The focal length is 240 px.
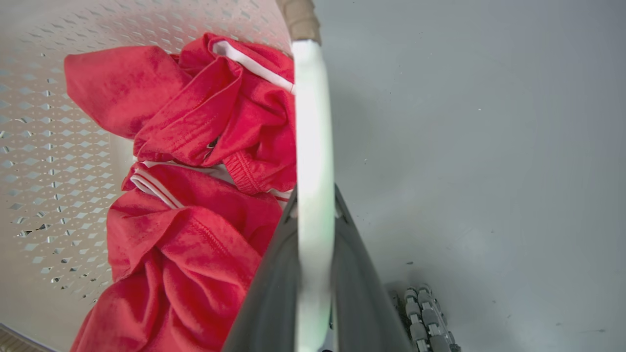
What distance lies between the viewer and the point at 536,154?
384mm

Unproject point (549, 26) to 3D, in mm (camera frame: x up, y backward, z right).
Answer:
(229, -352, 375)

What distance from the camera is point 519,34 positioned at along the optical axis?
1.192 feet

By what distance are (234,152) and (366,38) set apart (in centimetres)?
34.5

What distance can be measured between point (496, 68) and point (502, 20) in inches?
2.88

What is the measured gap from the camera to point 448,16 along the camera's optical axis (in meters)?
0.382

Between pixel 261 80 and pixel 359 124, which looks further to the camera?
pixel 359 124

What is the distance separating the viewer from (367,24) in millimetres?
413

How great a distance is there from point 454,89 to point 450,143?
0.092m

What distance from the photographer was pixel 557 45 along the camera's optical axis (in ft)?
1.164

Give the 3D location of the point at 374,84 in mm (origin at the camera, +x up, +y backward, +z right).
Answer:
(157, -427, 114)

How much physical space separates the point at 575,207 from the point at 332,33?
50.5 centimetres

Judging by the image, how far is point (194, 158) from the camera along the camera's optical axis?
20.3 cm

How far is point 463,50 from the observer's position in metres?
0.386

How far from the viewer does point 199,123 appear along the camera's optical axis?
7.38 inches

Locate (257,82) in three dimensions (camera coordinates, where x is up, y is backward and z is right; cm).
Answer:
(7.6, -20.3, -4.5)

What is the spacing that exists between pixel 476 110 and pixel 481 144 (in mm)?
59

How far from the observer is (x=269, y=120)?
206 mm

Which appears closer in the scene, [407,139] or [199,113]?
[199,113]

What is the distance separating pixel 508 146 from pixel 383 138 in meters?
0.202
